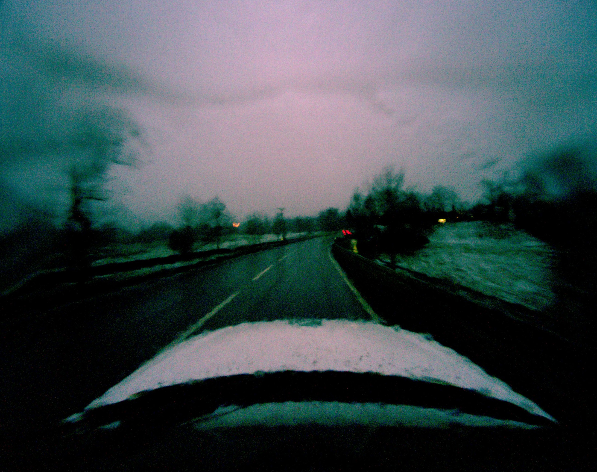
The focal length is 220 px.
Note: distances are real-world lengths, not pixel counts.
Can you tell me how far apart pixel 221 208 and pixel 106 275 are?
1993 inches

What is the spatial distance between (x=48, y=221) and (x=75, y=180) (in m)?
4.57

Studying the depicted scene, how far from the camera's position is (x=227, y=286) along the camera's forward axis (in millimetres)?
6519

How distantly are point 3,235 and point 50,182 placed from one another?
16969 mm

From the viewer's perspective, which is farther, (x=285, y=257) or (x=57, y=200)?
(x=57, y=200)

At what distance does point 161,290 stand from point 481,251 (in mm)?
38542

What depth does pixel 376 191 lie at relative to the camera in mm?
19798

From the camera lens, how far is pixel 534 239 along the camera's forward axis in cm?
577

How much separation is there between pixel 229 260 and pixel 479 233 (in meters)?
50.4

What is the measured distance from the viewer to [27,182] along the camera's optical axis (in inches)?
681

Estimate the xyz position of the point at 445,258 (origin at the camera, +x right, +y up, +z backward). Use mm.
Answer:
(18413, -3071, -28845)

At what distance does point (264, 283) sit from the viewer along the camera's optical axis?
7.17m

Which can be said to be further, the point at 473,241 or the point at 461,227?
the point at 461,227

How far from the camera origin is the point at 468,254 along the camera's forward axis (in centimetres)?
3061

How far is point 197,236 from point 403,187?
19.1 metres

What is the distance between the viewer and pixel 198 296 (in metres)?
5.63

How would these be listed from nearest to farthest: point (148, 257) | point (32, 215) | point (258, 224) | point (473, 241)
point (148, 257) < point (32, 215) < point (258, 224) < point (473, 241)

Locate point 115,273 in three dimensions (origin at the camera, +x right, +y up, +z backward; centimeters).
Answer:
(-594, -123, -711)

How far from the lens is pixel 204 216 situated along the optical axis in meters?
21.8

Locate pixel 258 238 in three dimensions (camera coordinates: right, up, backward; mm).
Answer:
(-7204, -663, -36317)

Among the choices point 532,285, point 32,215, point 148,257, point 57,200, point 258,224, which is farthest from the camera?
point 258,224

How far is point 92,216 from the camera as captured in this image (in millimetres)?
22151
